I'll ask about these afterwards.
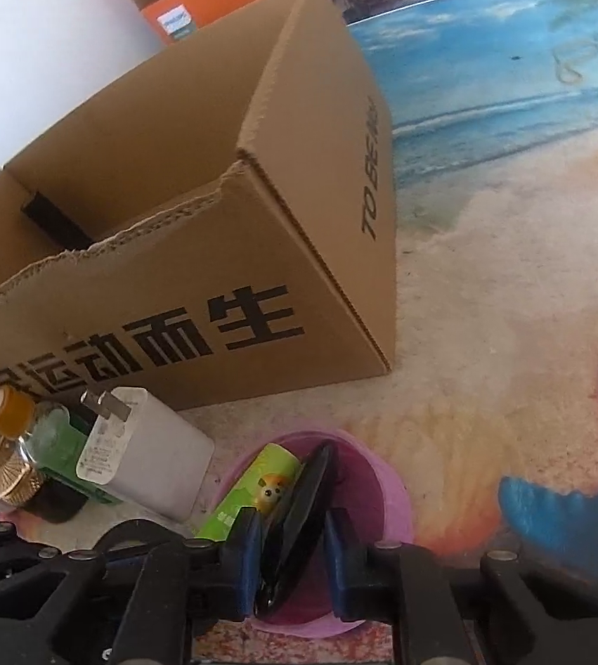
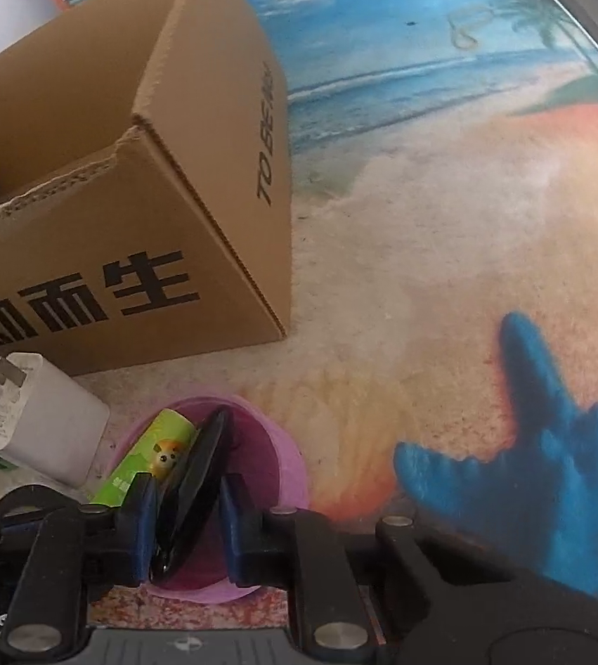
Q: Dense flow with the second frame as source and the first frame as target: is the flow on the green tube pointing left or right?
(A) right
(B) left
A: (A)
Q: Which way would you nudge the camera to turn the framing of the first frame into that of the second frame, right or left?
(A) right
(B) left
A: (A)
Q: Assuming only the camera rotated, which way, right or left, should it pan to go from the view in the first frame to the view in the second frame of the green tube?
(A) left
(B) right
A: (B)
